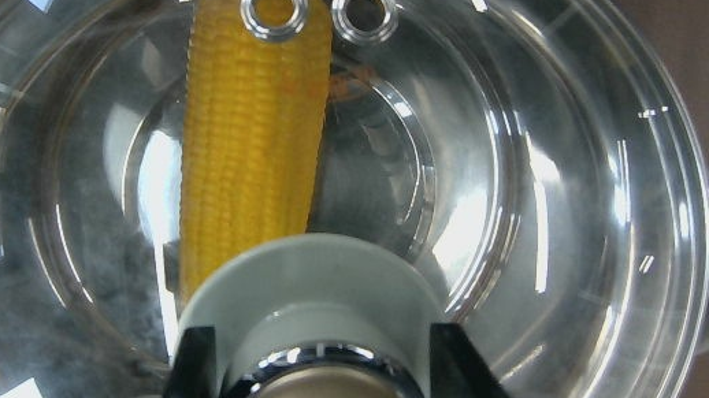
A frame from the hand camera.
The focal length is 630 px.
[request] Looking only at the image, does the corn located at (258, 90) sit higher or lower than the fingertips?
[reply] The corn located at (258, 90) is higher in the image.
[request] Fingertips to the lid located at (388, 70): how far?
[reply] roughly 13.4 cm
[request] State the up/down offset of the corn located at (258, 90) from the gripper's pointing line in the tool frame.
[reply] I'd say 6.5 cm up.
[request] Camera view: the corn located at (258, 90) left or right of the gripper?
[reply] Easy: left.
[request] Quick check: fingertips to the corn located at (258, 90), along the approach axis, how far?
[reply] 5.6 cm ahead.
